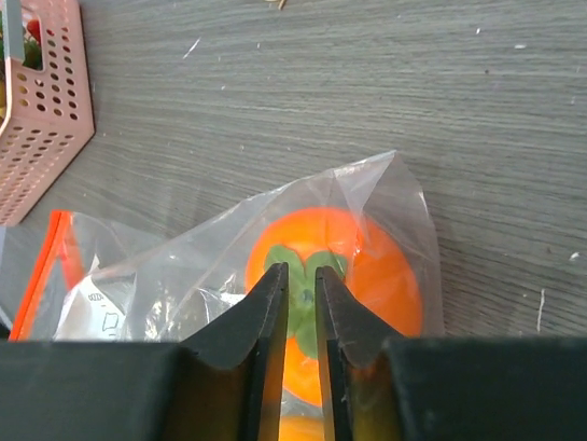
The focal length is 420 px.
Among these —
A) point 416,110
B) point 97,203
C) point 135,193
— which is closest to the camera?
point 416,110

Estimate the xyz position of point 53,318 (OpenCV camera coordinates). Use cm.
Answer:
(-13.1, 5.4, 23.3)

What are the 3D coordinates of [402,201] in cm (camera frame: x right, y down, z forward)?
(5.2, -0.9, 20.0)

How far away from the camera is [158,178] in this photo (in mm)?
367

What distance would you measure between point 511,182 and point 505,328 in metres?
0.06

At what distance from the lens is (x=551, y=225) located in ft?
0.54

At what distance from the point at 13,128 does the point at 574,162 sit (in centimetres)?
45.7

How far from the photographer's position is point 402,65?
8.46 inches

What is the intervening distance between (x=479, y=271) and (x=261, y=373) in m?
0.14

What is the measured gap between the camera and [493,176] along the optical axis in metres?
0.18

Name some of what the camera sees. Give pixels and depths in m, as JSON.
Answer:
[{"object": "fruit", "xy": [399, 283], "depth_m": 0.170}]

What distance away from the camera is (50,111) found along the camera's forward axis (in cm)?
42.6

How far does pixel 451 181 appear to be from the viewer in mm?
194

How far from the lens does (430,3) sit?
0.680 feet

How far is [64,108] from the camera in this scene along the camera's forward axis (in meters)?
0.44

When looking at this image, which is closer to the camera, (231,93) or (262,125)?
(262,125)

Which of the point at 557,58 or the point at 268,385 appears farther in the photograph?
the point at 557,58

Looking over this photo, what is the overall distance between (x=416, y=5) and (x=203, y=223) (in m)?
0.19
